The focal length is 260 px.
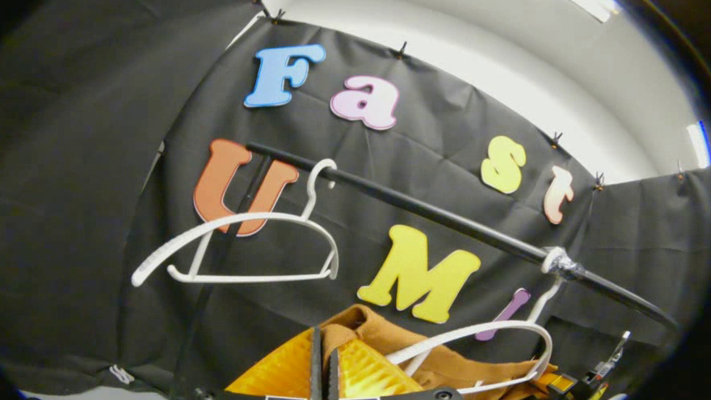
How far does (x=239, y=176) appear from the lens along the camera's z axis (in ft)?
2.345

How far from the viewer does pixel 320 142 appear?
2.498ft

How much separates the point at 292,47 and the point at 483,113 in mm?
750

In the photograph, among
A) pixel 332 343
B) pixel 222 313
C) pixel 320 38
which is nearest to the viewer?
pixel 332 343

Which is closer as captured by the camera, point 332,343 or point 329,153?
point 332,343

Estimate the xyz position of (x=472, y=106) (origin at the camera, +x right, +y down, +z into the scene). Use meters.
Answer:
(0.434, -0.391, 0.823)

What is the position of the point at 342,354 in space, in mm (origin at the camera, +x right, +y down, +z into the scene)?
(-4, 82, 101)

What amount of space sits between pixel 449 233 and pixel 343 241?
319mm

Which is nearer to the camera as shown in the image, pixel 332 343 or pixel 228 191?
pixel 332 343

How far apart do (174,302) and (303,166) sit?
753 millimetres

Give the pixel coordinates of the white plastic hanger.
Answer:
(483,338)

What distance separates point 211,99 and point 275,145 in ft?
1.000

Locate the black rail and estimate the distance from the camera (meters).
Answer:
(426, 209), 0.263 meters

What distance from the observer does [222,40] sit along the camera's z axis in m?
0.687

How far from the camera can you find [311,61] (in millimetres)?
790

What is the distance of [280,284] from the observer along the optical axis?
0.673 meters

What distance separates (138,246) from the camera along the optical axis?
0.629m

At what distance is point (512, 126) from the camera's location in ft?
2.700

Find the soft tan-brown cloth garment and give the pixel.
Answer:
(449,366)

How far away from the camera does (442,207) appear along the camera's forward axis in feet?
2.477
